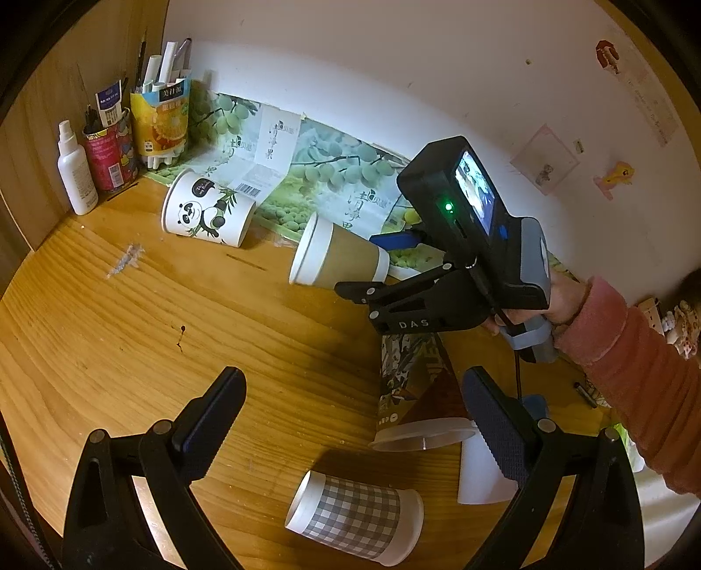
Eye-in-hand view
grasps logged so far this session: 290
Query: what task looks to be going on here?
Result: picking up cups with a handheld gripper
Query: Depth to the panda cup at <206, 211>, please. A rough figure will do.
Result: Close to 216 millimeters.
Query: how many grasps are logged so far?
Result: 290 grasps
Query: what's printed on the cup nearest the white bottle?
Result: It has a black and white panda with green bamboo leaves.
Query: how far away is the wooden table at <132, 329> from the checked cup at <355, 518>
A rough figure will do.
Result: Around 240 millimeters.
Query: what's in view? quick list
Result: paper cups, handheld gripper, white bottle, pen holders, wooden table, person's arm
